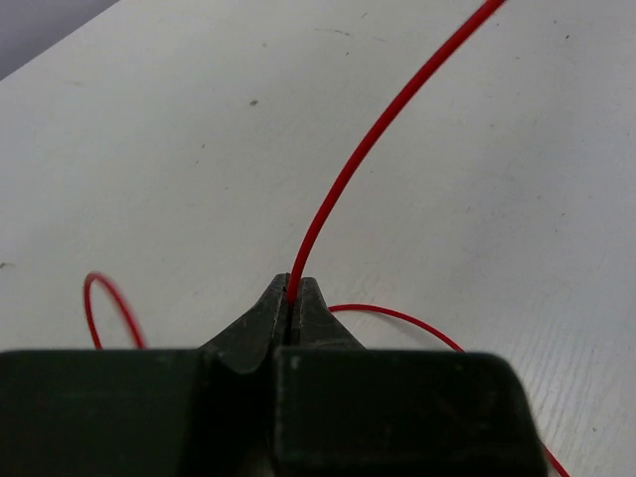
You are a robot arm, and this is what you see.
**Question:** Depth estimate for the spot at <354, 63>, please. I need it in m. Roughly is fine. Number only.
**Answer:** 0.33

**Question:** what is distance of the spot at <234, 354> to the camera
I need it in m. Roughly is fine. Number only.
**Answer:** 0.08

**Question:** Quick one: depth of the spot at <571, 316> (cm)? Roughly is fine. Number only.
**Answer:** 21

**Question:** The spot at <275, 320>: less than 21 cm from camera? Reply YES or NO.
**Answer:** YES.

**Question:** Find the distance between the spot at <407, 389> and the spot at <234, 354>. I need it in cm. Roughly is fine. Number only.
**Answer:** 5

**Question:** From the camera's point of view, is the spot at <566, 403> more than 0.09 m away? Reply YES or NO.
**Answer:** YES.

